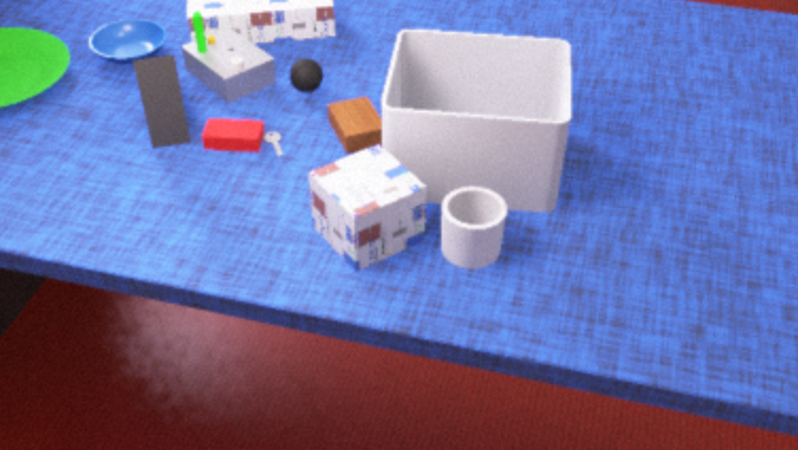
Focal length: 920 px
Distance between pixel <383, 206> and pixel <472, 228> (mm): 90 mm
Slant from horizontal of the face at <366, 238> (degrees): 90 deg
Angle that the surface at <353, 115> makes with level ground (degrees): 0 deg
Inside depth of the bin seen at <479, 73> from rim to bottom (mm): 114 mm
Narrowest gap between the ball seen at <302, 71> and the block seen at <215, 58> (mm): 23 mm
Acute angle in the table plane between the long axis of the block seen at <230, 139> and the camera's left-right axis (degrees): 4 deg
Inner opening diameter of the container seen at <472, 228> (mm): 55 mm
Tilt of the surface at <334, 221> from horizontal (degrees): 90 deg
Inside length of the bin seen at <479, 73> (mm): 186 mm
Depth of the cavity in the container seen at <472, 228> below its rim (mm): 54 mm
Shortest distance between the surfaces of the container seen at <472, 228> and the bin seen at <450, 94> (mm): 36 mm
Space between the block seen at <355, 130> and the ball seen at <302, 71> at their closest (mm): 56 mm
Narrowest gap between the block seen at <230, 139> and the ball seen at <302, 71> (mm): 85 mm
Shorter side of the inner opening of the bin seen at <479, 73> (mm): 157 mm
